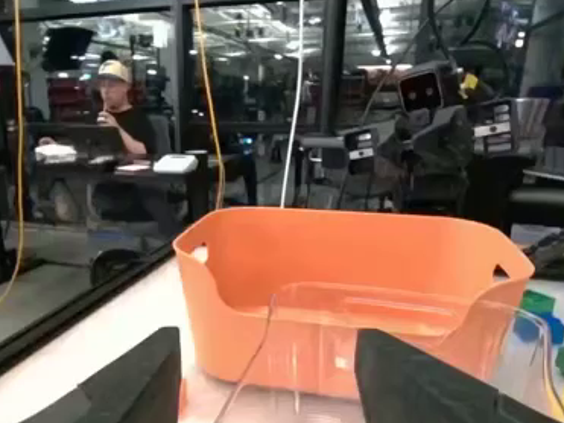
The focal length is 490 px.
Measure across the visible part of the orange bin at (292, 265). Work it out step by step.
Actual span ≈ 23.7 cm
Edges: (185, 296), (508, 312)
Apparent span = √((508 − 185)² + (312 − 296)²) = 323 px
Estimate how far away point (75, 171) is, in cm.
239.5
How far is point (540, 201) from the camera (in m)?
0.921
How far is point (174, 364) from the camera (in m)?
0.091
